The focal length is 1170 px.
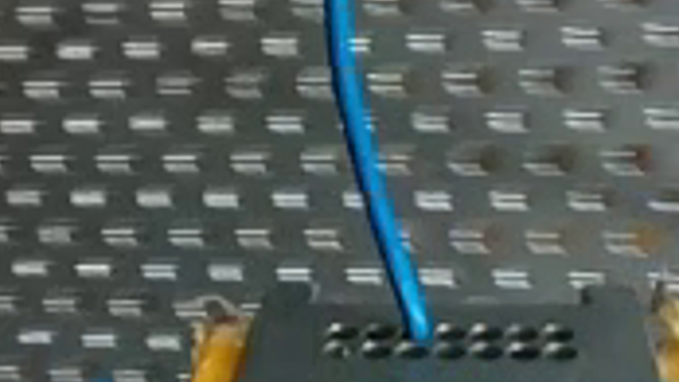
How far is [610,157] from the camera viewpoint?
0.310 metres

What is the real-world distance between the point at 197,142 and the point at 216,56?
25 millimetres

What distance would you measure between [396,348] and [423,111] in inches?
8.16

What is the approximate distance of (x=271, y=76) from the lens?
341mm

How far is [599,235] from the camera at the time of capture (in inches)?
12.22

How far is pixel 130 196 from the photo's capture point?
358 mm

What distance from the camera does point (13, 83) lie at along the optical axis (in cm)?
36.7

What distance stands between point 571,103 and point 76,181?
0.150 metres

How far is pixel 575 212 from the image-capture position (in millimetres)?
312

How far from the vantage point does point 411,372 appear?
11.9 centimetres

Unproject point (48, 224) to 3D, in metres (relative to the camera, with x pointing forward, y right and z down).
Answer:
(0.367, -0.087, 0.011)

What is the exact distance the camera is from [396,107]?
32.9 cm

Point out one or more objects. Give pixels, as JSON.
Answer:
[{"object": "blue cable", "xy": [357, 111]}]

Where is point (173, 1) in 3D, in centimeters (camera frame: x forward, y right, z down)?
(34.9, -4.7, -5.3)

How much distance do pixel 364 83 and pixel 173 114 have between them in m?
0.059
